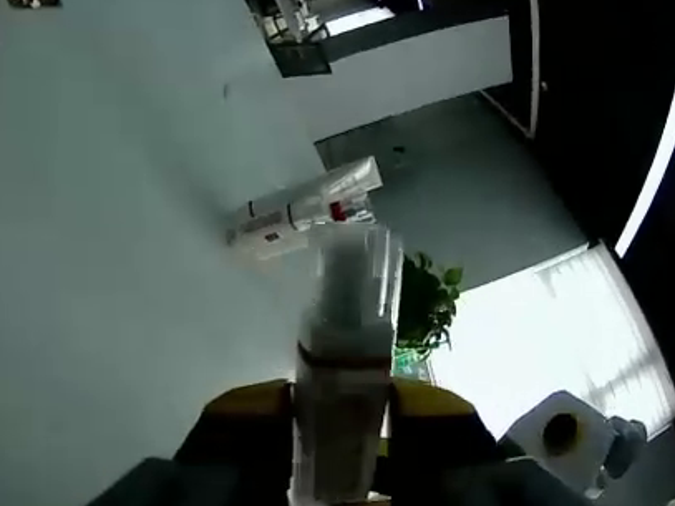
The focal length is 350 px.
Query: Distance to the spot at pixel (523,199) exceeds distance to the spot at pixel (345,175) by how much?
a. 1126 mm
b. 2471 mm
Result: b
Query: Tell me whether the spot at pixel (602,244) is closer to the camera than the spot at pixel (277,403).
a. Yes
b. No
Result: b
Query: how far between the spot at pixel (228,85) and the spot at pixel (345,175)
a. 315 mm
b. 1812 mm
c. 1011 mm
d. 564 mm
Result: a
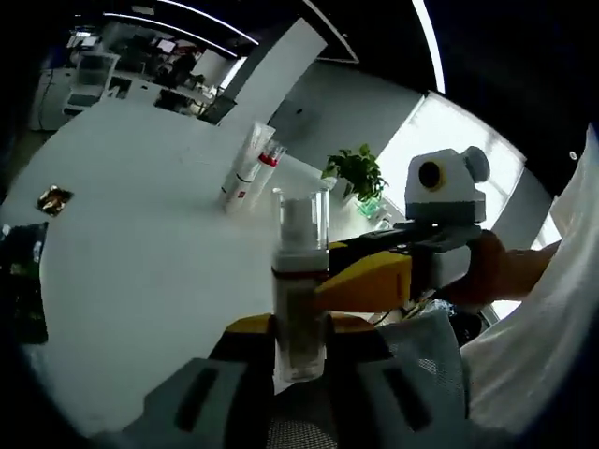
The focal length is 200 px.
Query: Distance to the spot at pixel (306,137) exceeds distance to the spot at pixel (247,190) by how much?
a. 2617 mm
b. 3765 mm
Result: a
Query: Tell me whether the spot at pixel (316,135) is closer to the camera than the spot at pixel (195,270).
a. No
b. Yes
Result: a
Query: how far between the spot at pixel (320,87) and the spot at pixel (247,190)
a. 6027 mm
b. 3467 mm
Result: b
